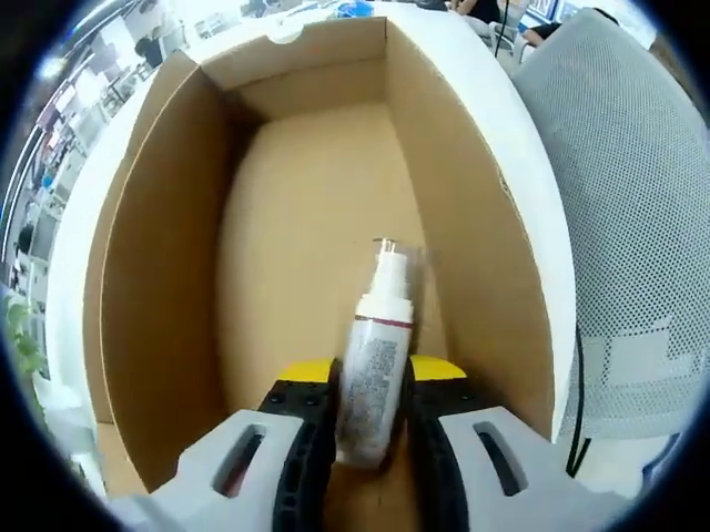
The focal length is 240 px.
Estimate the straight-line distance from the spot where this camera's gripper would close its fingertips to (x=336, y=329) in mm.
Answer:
17

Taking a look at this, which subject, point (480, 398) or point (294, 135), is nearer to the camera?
point (480, 398)

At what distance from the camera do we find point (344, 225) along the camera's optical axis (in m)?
0.145

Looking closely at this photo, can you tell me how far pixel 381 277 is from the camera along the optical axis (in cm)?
11.9

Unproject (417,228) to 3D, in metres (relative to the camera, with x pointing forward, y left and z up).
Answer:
(0.144, -0.033, 0.018)

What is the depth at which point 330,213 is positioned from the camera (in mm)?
148

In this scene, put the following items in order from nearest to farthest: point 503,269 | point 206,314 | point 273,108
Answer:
point 503,269
point 206,314
point 273,108

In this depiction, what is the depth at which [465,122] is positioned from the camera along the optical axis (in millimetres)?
65

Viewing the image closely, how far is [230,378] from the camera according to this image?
117mm

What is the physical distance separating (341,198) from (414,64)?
9.6cm

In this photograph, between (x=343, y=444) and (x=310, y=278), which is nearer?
(x=343, y=444)

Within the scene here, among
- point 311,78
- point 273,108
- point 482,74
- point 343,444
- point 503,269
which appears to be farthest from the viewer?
point 482,74

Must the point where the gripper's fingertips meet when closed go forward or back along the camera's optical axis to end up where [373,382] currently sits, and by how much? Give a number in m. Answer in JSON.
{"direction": "back", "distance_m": 0.033}

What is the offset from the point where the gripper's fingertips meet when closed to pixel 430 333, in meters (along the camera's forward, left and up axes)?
(0.000, -0.040, 0.008)

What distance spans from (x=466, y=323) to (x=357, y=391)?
57 millimetres

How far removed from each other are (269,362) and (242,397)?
0.033 meters

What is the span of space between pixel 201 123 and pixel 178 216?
7.6 centimetres

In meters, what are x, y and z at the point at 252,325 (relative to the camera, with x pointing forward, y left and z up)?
(0.128, 0.069, -0.041)

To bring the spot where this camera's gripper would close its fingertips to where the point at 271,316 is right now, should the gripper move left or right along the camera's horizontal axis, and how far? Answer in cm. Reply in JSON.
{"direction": "left", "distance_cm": 5.3}

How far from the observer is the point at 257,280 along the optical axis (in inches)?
5.36

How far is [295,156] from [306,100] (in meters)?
0.061

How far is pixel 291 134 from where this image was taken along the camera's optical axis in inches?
6.81

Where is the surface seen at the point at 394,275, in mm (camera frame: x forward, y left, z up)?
(117, -15, -9)

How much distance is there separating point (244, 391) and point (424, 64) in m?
0.205

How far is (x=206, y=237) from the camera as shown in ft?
0.451

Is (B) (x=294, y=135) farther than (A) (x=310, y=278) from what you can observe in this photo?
Yes

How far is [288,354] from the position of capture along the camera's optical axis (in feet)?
0.403
